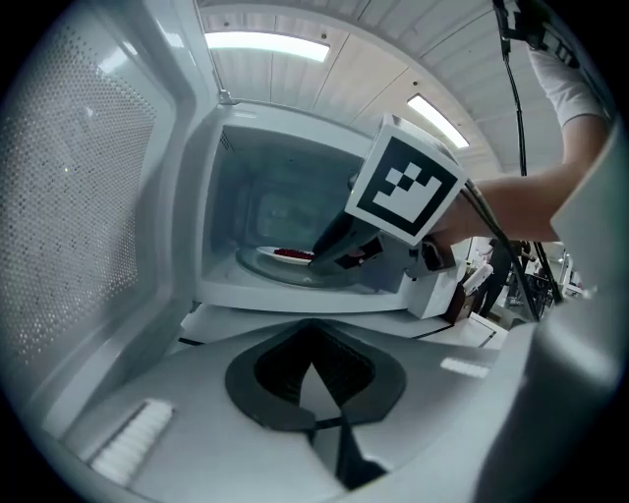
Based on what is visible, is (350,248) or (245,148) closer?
(350,248)

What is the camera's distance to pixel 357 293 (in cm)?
19.8

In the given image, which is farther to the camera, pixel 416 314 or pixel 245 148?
pixel 416 314

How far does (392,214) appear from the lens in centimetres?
9.4

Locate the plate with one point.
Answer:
(294, 259)

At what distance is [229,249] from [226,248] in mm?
10

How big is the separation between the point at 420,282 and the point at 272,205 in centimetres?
37.2

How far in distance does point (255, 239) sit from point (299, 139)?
29.6cm

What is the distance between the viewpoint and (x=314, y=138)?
139 mm

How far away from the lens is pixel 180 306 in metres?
0.111

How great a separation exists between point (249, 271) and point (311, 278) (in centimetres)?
8.6

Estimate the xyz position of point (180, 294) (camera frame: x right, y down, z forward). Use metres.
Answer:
(-0.128, 0.045, 0.112)

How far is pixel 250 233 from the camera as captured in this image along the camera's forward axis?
37.3cm

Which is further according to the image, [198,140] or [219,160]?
[219,160]

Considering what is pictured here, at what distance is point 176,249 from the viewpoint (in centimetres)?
10.2

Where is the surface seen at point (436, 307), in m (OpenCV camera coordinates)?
(0.214, 0.104, 0.201)

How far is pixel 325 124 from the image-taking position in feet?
0.450

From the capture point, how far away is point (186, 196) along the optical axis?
0.104 m
